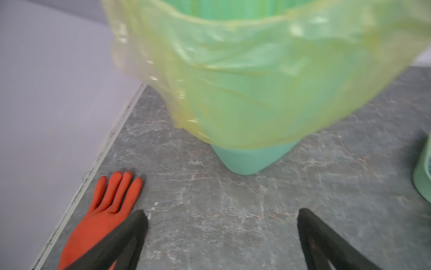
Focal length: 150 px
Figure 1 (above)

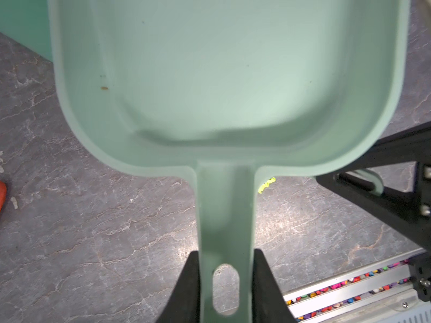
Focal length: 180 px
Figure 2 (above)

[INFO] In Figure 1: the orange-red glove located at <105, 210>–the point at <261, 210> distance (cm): 27.4
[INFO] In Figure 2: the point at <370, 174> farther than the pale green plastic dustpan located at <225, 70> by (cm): 2.7
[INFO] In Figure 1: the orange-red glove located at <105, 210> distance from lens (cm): 26.9
